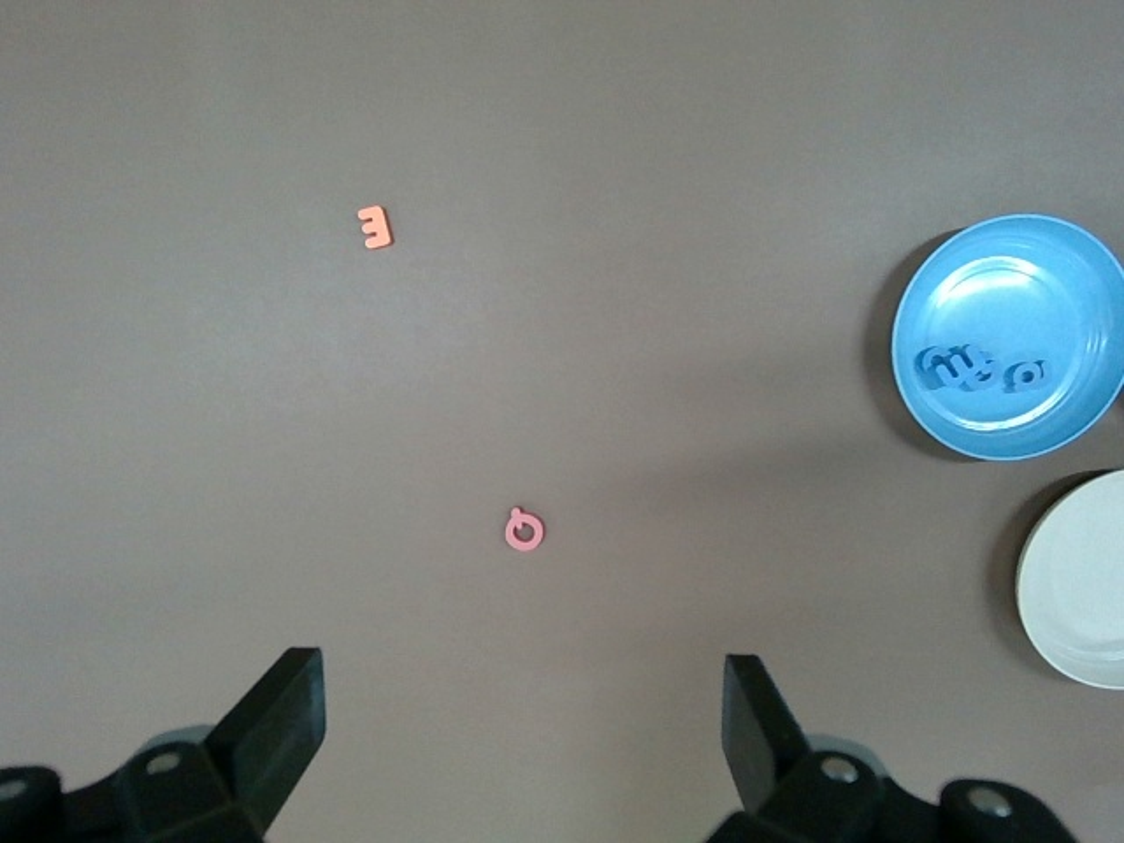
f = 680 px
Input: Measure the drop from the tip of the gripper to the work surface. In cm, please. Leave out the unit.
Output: 42.3
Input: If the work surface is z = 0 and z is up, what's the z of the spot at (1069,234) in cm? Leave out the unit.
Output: 2.5
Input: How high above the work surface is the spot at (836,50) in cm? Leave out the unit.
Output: 0.0
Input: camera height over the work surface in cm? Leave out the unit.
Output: 57.6
